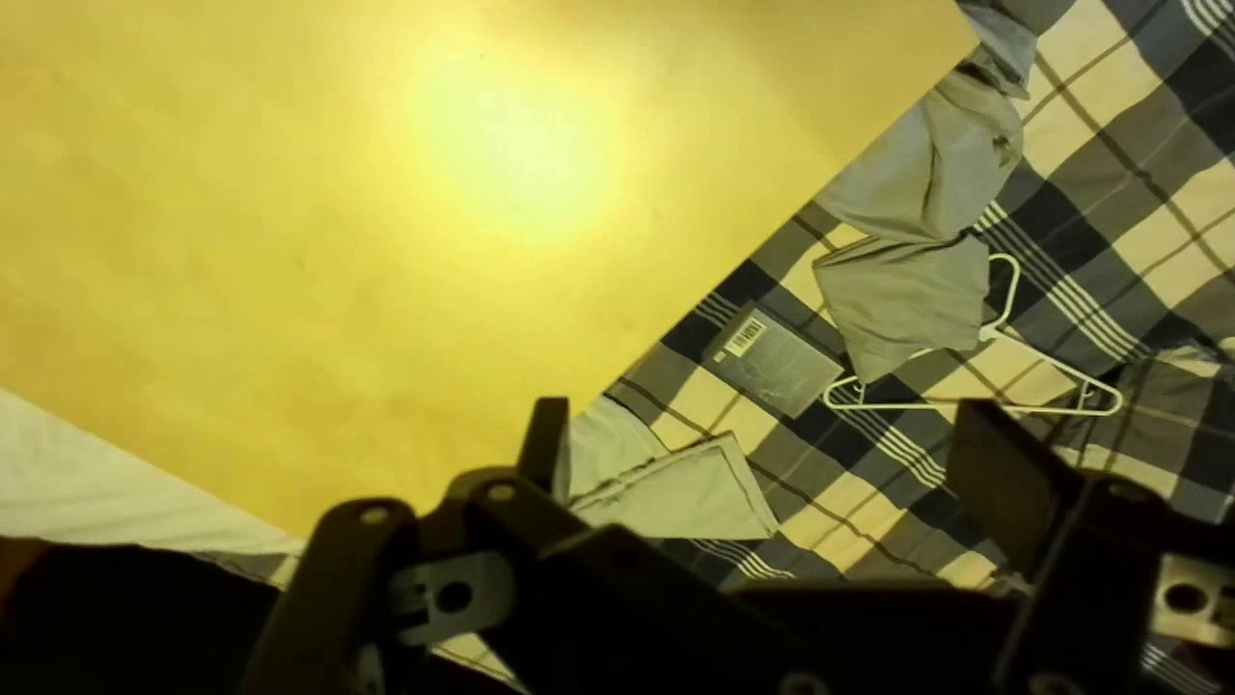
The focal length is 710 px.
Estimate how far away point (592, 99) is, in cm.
38.3
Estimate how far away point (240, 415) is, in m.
0.476
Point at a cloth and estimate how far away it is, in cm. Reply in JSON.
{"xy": [902, 291], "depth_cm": 91.8}
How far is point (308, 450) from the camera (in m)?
0.495
